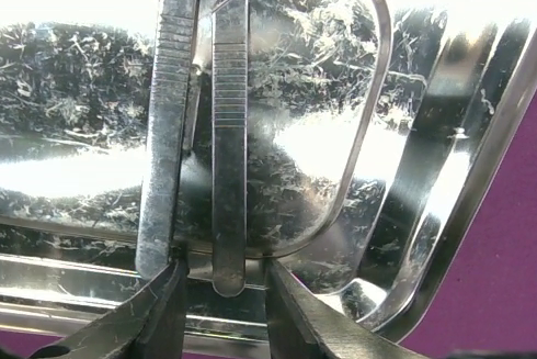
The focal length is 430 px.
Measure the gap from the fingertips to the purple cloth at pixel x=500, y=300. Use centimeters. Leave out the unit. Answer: 10
